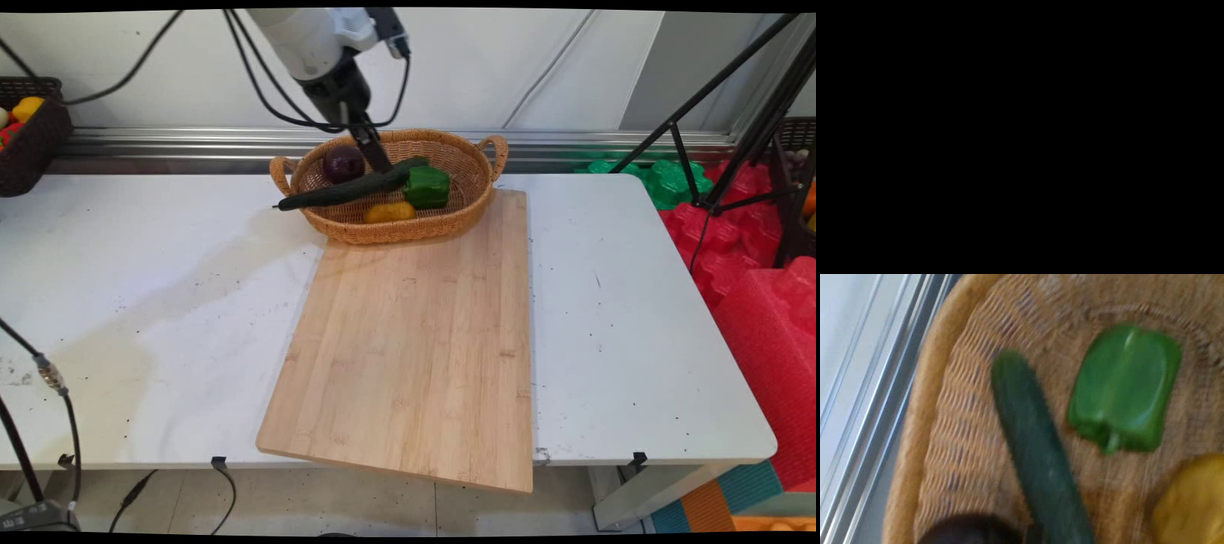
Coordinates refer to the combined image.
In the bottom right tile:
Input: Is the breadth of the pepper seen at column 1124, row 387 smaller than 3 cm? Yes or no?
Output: no
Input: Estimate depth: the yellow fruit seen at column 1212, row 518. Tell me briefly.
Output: That's 28.6 cm.
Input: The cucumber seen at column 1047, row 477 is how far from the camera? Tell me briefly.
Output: Looks like 32.1 cm.
